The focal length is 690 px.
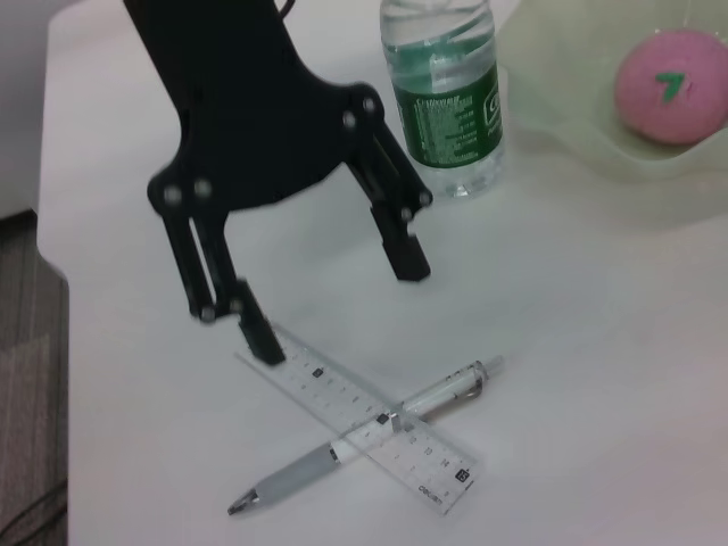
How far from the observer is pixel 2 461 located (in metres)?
1.330

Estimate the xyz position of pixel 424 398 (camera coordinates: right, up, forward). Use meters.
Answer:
(0.026, -0.061, 0.339)

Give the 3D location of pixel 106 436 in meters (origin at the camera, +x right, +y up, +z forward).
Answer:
(-0.143, -0.087, 0.373)

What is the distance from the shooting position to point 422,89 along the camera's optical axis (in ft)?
1.223

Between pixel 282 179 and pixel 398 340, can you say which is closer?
pixel 282 179

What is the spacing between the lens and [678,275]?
0.361 meters

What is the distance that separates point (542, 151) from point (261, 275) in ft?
0.642

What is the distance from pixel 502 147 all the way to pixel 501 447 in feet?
0.613

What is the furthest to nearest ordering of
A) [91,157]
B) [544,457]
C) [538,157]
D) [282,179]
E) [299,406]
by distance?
[91,157] > [538,157] > [299,406] > [544,457] > [282,179]

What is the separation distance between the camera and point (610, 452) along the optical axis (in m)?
0.309

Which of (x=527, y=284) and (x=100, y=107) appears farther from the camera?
(x=100, y=107)

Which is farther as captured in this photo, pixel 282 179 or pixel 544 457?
pixel 544 457

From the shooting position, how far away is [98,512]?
344 millimetres

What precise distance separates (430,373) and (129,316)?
19.6 centimetres

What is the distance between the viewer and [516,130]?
462 mm

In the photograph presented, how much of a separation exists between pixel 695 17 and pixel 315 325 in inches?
12.97

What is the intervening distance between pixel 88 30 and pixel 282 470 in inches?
22.09

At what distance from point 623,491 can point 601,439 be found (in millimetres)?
25

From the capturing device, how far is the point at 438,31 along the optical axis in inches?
13.84

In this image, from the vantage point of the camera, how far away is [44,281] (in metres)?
1.637

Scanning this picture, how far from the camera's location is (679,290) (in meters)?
0.355

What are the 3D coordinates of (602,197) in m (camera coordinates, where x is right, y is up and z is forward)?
(0.135, 0.045, 0.407)

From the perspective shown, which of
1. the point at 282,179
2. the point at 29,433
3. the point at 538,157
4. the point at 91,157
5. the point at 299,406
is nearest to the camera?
the point at 282,179
